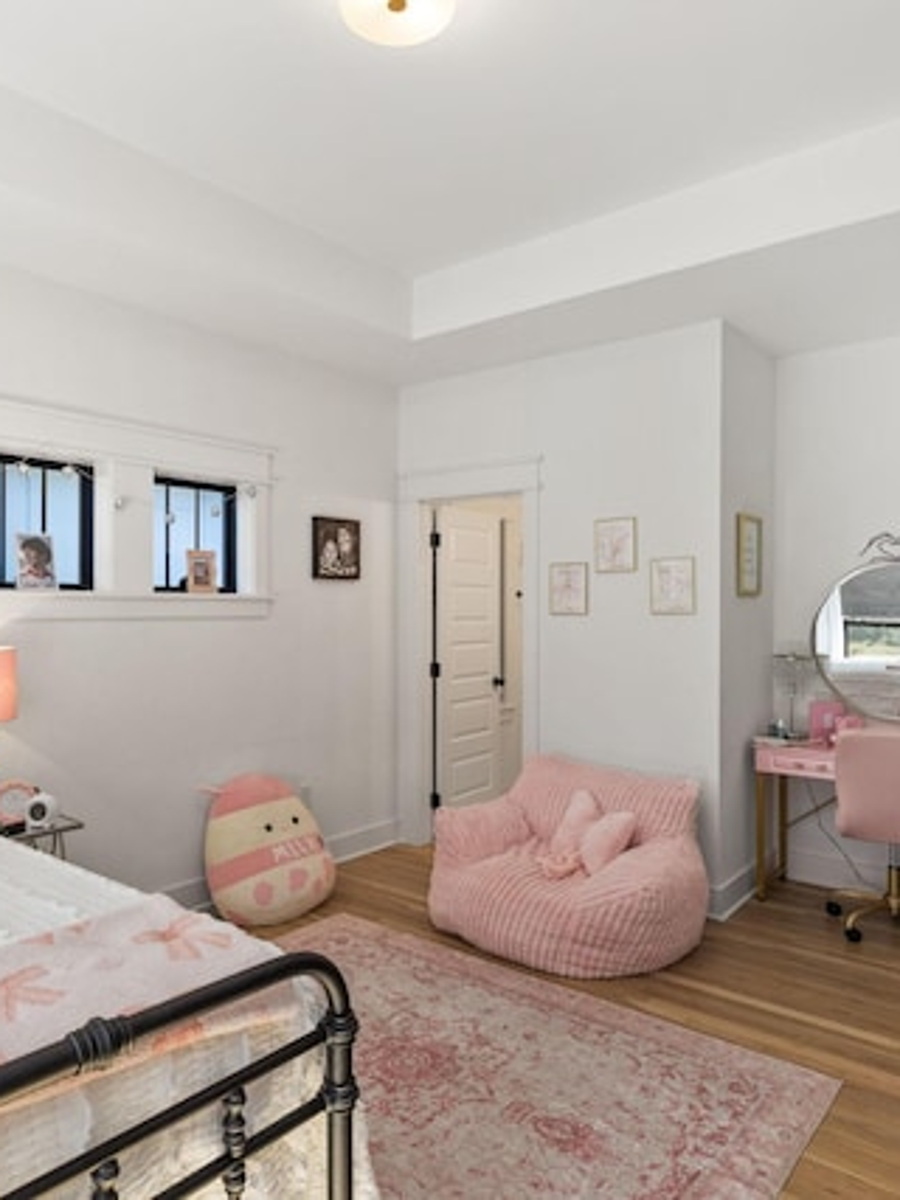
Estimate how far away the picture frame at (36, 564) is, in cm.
357.5
